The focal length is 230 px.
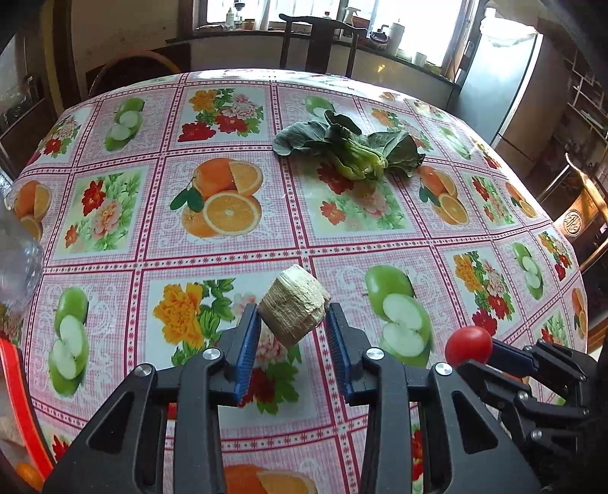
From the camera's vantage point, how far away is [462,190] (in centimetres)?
24.7

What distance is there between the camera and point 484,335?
98 mm

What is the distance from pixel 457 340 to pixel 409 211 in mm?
140

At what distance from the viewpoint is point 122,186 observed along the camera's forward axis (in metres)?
0.177

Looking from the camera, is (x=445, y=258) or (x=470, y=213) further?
(x=470, y=213)

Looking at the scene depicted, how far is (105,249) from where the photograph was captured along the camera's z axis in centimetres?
14.6

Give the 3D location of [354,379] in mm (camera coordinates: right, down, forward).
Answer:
(21, 45, 69)

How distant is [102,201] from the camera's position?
0.167 meters

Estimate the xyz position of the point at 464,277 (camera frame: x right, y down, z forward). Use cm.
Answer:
(16.4, 2.7, 17.8)

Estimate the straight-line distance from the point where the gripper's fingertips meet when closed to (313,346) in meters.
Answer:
0.028

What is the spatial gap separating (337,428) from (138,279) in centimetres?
16.3

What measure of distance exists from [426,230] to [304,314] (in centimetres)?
16.8

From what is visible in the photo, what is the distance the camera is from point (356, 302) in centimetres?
15.3

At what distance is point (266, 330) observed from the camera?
13.6cm

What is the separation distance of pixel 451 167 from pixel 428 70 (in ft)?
4.740

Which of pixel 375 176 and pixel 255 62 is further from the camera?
pixel 255 62

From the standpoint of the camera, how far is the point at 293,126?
0.227 m

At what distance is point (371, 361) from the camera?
0.240ft

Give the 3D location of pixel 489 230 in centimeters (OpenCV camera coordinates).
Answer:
(25.4, -2.4, 22.2)

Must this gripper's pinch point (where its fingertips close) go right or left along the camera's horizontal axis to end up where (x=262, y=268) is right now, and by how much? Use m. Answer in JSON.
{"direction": "left", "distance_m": 0.020}

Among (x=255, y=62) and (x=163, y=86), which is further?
(x=255, y=62)

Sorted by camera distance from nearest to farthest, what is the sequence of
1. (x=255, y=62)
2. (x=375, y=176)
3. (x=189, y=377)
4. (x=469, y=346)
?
(x=189, y=377), (x=469, y=346), (x=375, y=176), (x=255, y=62)

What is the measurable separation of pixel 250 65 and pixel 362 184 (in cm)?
128.9

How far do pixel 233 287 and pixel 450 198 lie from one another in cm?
26.1

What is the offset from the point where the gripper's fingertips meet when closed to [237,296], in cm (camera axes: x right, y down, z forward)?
(-3.5, -0.5, 1.5)

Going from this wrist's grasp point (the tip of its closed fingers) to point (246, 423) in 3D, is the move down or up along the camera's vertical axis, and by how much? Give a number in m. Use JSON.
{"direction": "down", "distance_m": 0.062}

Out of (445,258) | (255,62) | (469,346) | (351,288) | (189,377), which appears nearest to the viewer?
(189,377)
